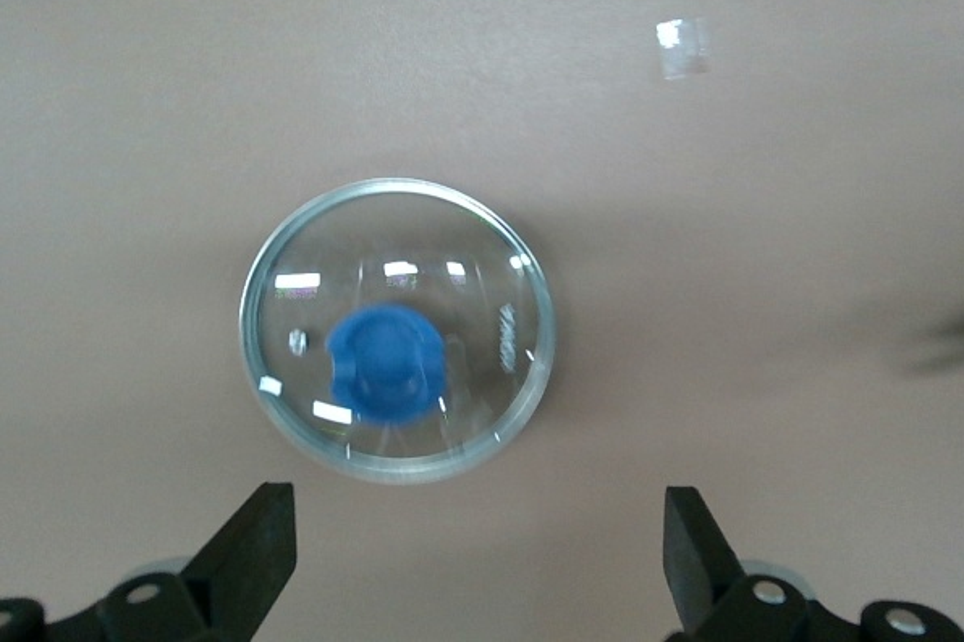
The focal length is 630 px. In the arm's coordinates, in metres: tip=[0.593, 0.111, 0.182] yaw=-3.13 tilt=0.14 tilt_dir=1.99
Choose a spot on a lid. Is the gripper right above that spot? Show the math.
Lid: pixel (468, 256)
Where the gripper would land: (484, 303)
Offset right in the picture ≈ -0.009 m
Offset up in the picture ≈ 0.026 m
Picture right, in the arm's axes = (cos(yaw), sin(yaw)) = (cos(-3.13), sin(-3.13)) = (-1.000, -0.012)
Picture up, in the arm's axes = (-sin(yaw), cos(yaw)) = (0.012, -1.000)
Move = offset right × picture right + offset up × picture up = -0.009 × (-1.000, -0.012) + 0.026 × (0.012, -1.000) = (0.009, -0.026) m
Goal = tip + move = (0.593, 0.111) + (0.009, -0.026) = (0.602, 0.085) m
Length of the move = √(0.009² + (-0.026)²) = 0.028 m
Lined up (within 0.02 m)? 0.028 ≥ 0.02, so no
